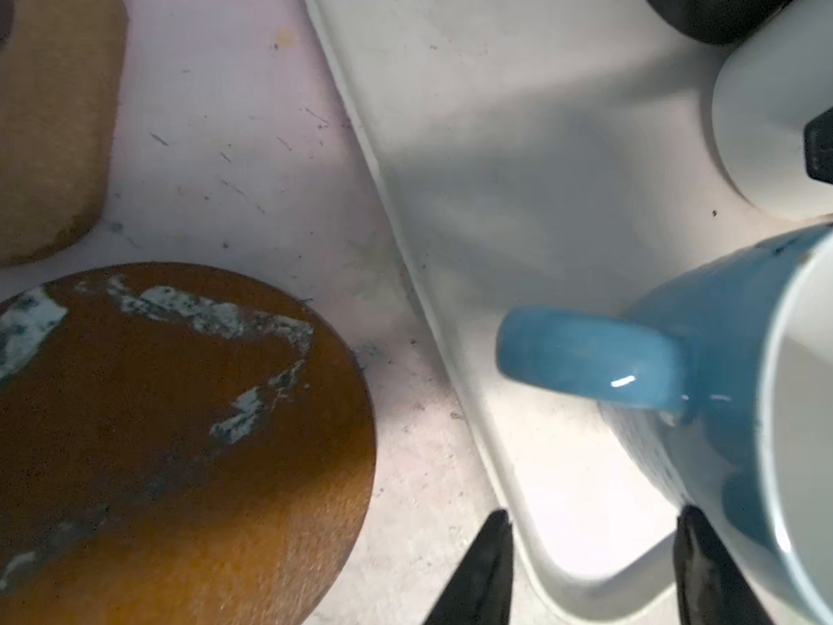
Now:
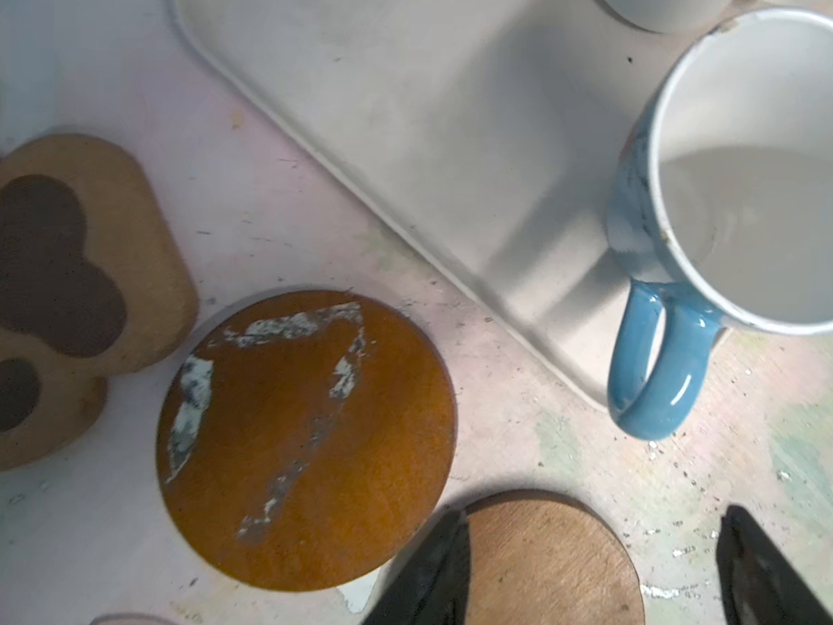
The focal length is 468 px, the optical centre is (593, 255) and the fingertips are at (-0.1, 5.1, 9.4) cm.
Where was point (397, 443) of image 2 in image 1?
[265, 538]
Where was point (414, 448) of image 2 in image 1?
[285, 554]
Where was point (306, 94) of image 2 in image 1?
[380, 60]
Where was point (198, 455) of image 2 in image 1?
out of view
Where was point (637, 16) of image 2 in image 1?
[740, 177]
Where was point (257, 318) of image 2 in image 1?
[169, 283]
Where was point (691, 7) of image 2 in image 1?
[796, 198]
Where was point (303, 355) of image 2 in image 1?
[202, 360]
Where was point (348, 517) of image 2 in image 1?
out of view
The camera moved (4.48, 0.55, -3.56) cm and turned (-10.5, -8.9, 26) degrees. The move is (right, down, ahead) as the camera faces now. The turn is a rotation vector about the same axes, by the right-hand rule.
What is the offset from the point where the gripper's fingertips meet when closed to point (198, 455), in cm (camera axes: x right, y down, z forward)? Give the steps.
In image 1: out of view, so can't triangulate
Estimated depth: about 17.7 cm
Right of the camera: about -15.0 cm
Down from the camera: about 7.0 cm
From the fingertips = (right, down, depth) - fingertips = (-15.0, 7.0, 17.7) - (-0.1, 5.1, 9.4) = (-14.9, 1.9, 8.3) cm
Between the fingers? no
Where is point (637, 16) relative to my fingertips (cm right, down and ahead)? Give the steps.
In image 1: (740, 177)
Lens distortion: small
With the camera's turn undone = (740, 177) rotated by (10.5, 8.9, -26) degrees = (757, -2)
Disparity in x = 757 - 637 = 120 px
Pixels from centre = 757 - 593 = 164 px
Depth = (focal length * move right - pixels from centre * move ahead) / disparity = (468 * 4.48 - 164 * (-3.56)) / 120 = (2096.64 - (-583.84)) / 120 = 2680.48 / 120 = 22.3 cm
Right of the camera: about 2.1 cm
Down from the camera: about -10.7 cm
From the fingertips = (right, down, depth) - fingertips = (2.1, -10.7, 22.3) - (-0.1, 5.1, 9.4) = (2.2, -15.8, 12.9) cm
Between the fingers? no
